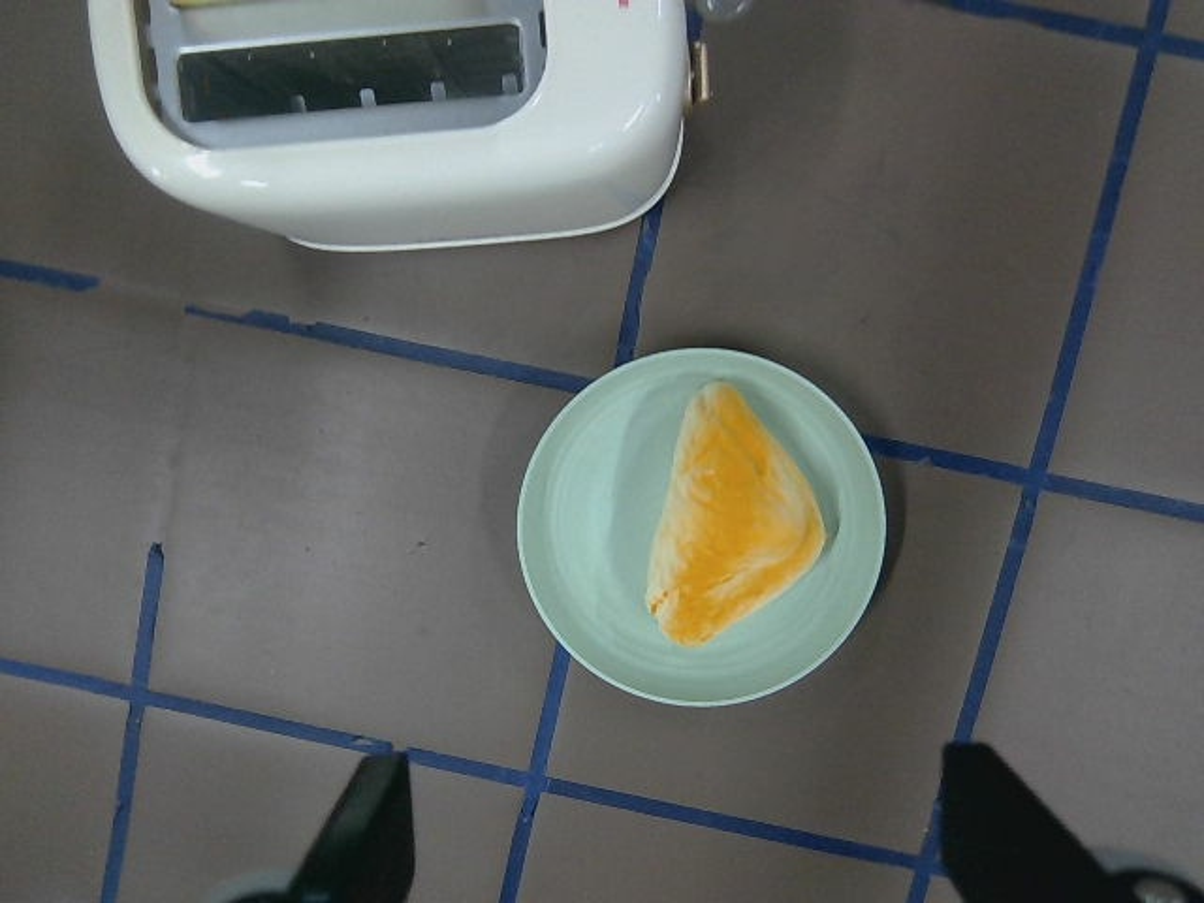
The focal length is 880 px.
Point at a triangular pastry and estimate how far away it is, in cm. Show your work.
Location: (742, 535)
Endpoints: (651, 559), (789, 455)
Size in pixels = √((789 − 651)² + (559 − 455)²) = 173 px
Physical size ≈ 9.2 cm
Depth = focal length × physical size ÷ size in pixels = 880 × 9.2 ÷ 173 = 46.8 cm
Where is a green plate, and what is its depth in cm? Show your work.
Location: (595, 484)
Endpoints: (518, 526), (883, 526)
Size in pixels = 883 − 518 = 365 px
Physical size ≈ 19.9 cm
Depth = focal length × physical size ÷ size in pixels = 880 × 19.9 ÷ 365 = 48.0 cm
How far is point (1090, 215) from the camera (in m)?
0.466
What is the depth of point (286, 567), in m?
0.511
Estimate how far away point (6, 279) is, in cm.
49.7
